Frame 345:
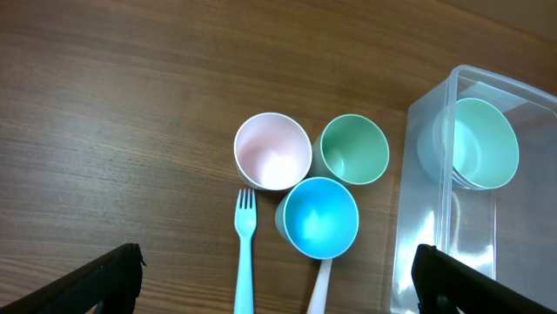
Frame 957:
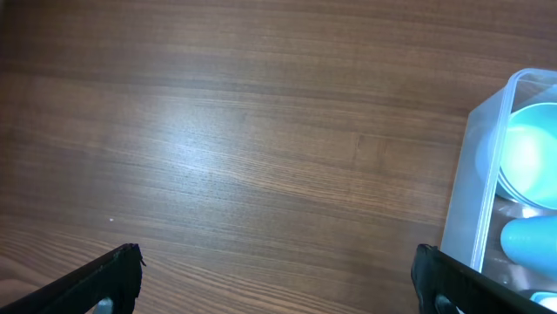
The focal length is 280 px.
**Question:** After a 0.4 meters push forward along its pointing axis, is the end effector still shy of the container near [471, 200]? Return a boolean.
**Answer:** false

